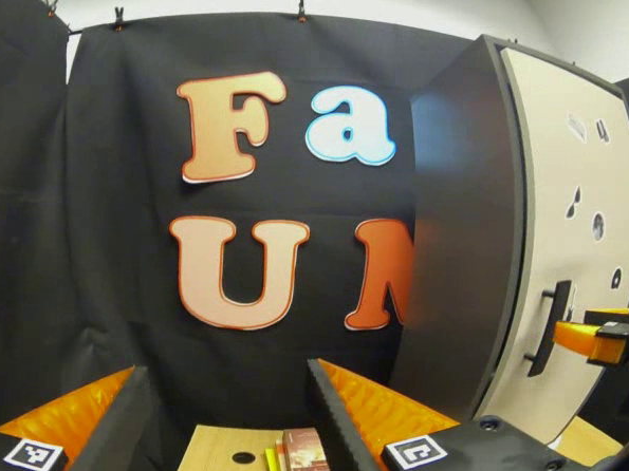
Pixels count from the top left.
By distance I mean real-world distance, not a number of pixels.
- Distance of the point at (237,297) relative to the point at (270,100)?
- About 0.56 m.
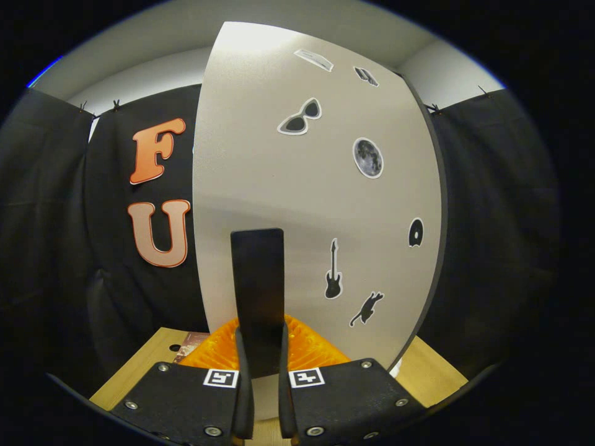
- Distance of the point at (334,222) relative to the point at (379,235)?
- About 0.05 m.
